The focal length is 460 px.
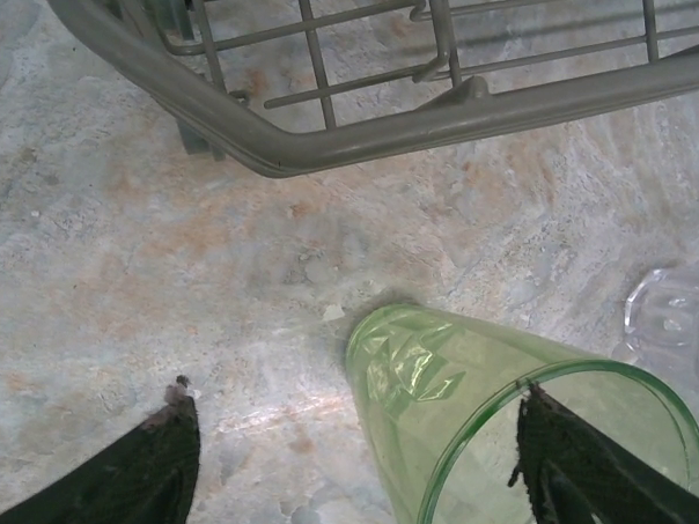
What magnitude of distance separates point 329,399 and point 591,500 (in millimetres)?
182

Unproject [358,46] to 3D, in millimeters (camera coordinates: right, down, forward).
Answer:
(4, -106, 223)

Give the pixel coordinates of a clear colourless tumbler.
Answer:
(679, 319)

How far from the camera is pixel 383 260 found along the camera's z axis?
0.780 ft

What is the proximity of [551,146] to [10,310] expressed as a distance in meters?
0.283

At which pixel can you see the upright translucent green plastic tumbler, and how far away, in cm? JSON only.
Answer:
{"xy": [448, 389], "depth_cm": 12.2}

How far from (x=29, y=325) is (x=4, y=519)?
18.3cm

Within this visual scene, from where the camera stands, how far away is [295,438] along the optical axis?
0.778 feet

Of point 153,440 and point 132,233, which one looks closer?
point 153,440

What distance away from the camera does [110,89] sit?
0.202 m

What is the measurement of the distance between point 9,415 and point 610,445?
0.799ft

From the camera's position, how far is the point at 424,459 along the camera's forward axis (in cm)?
11.0

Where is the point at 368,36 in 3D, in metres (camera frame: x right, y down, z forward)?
(0.010, -0.112, 0.224)

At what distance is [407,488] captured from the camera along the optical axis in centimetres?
11.3

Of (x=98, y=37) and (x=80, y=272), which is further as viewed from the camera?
(x=80, y=272)

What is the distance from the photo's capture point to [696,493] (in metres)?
0.122

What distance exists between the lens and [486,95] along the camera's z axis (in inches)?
3.07

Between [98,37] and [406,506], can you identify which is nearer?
[98,37]

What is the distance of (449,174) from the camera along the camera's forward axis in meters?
0.241
